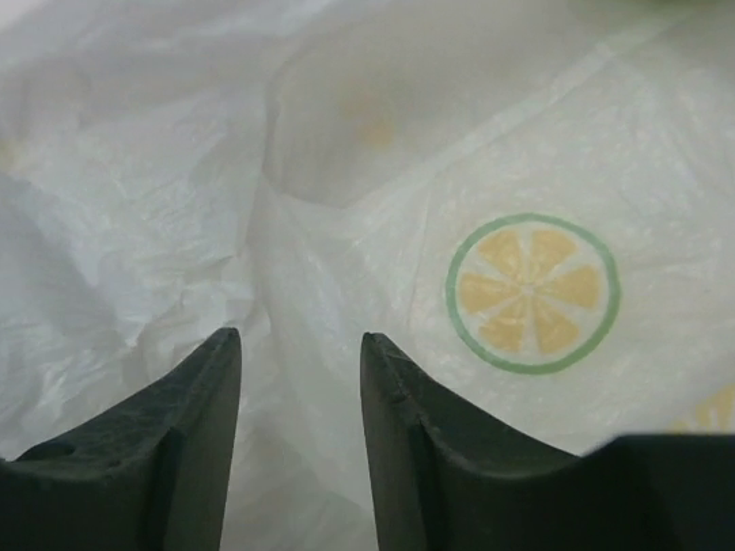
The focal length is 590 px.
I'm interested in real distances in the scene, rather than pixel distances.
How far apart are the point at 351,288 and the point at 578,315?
9.2 centimetres

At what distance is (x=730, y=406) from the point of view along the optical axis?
0.747ft

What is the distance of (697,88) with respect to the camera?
250 millimetres

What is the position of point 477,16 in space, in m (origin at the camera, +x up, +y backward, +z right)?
(0.114, -0.265, 0.048)

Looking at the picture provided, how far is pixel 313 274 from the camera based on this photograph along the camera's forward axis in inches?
10.11

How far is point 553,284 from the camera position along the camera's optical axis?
0.245 metres

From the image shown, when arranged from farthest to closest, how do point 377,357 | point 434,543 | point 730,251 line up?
point 730,251 → point 377,357 → point 434,543

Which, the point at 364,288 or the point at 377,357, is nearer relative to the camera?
the point at 377,357

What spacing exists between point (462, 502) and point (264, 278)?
0.206 m

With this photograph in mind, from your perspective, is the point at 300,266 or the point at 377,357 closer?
the point at 377,357

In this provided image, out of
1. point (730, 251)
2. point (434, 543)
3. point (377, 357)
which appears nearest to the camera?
point (434, 543)

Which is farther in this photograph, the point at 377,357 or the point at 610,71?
the point at 610,71

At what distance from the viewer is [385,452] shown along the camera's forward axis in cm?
10.6

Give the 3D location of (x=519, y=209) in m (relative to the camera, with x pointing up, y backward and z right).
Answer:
(0.027, -0.251, 0.062)

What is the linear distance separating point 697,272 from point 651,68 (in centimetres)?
8.6

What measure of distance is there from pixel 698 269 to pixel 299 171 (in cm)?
16.7

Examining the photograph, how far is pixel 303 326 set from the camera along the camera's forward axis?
0.833 ft

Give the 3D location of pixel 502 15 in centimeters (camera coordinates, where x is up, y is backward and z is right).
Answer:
(11.4, -26.4, 5.8)

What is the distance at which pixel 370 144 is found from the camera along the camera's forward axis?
262 millimetres

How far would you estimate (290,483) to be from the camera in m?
0.246

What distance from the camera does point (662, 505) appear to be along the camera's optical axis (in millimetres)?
33

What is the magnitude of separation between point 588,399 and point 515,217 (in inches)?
3.05

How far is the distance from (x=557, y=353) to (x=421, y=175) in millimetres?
92
